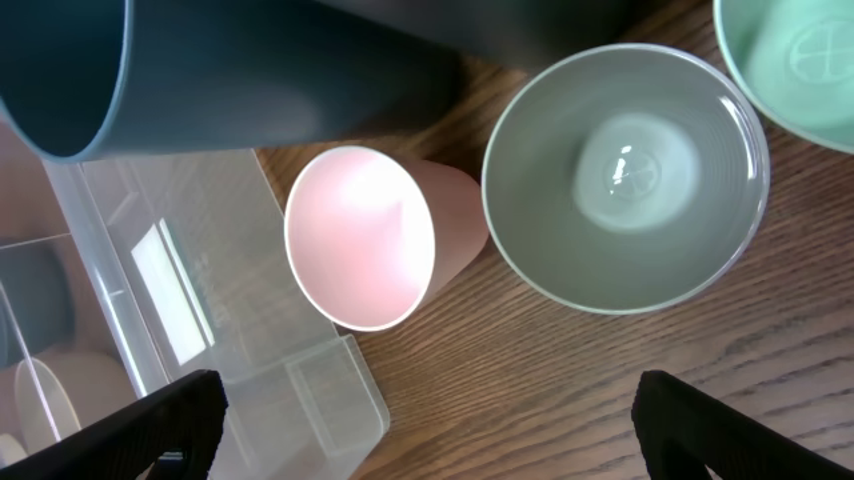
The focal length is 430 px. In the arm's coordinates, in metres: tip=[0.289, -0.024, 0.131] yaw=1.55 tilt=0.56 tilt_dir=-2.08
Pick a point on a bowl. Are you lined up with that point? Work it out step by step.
Bowl: pixel (627, 164)
Going straight down, the gripper lands at: (561, 265)
Offset right in the image ≈ 0.027 m
Offset up in the image ≈ 0.050 m
Image right, in the arm's axes = (cos(yaw), sin(yaw)) = (cos(1.55), sin(1.55)) = (0.021, 1.000)
Image up, in the arm's axes = (-sin(yaw), cos(yaw)) = (-1.000, 0.021)
Move = offset right × image right + offset up × image up = 0.027 × (0.021, 1.000) + 0.050 × (-1.000, 0.021) = (-0.049, 0.028) m
Goal = tip + move = (0.289, -0.024) + (-0.049, 0.028) = (0.240, 0.004) m
Distance to move = √((-0.049)² + 0.028²) = 0.056 m
Lined up (within 0.02 m)? 0.056 ≥ 0.02, so no
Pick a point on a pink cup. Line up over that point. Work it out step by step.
Pink cup: pixel (387, 232)
Going straight down, the gripper lands at: (561, 265)
Offset right in the image ≈ -0.083 m
Offset up in the image ≈ 0.013 m
Image right, in the arm's axes = (cos(yaw), sin(yaw)) = (cos(1.55), sin(1.55)) = (0.021, 1.000)
Image up, in the arm's axes = (-sin(yaw), cos(yaw)) = (-1.000, 0.021)
Move = offset right × image right + offset up × image up = -0.083 × (0.021, 1.000) + 0.013 × (-1.000, 0.021) = (-0.015, -0.083) m
Goal = tip + move = (0.289, -0.024) + (-0.015, -0.083) = (0.274, -0.107) m
Distance to move = √((-0.015)² + (-0.083)²) = 0.084 m
Lined up to begin with (within 0.02 m)? 0.084 ≥ 0.02, so no
